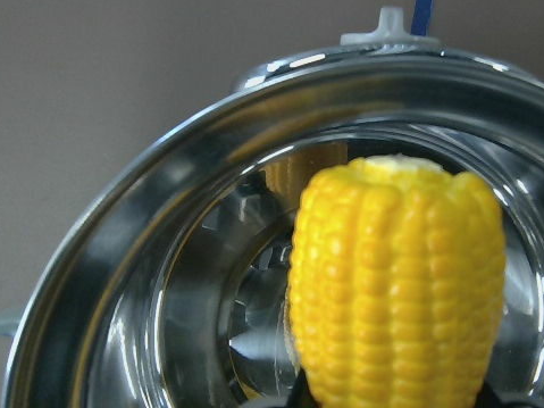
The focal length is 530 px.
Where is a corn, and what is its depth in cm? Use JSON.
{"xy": [398, 257], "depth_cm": 11.0}
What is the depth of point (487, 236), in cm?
11.7
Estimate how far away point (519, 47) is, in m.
0.299
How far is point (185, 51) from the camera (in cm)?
27.6
